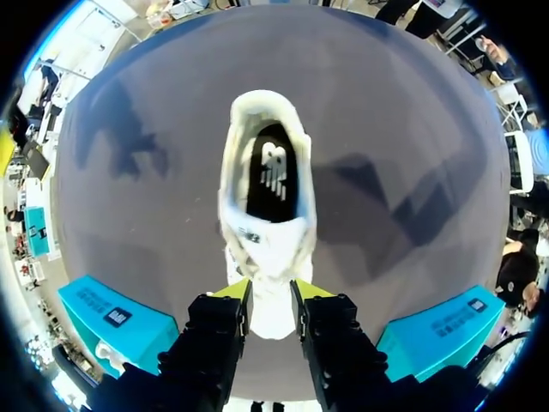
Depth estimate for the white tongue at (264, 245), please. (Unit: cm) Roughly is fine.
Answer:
Estimated at 13 cm.
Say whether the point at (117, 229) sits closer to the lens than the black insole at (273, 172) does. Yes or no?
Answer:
no
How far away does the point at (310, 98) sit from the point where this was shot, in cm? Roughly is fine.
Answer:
The camera is 21 cm from the point at (310, 98).
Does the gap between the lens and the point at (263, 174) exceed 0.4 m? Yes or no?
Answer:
no
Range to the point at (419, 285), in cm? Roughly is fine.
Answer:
It's roughly 23 cm from the lens.
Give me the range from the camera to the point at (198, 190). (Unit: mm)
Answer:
That's 238 mm.
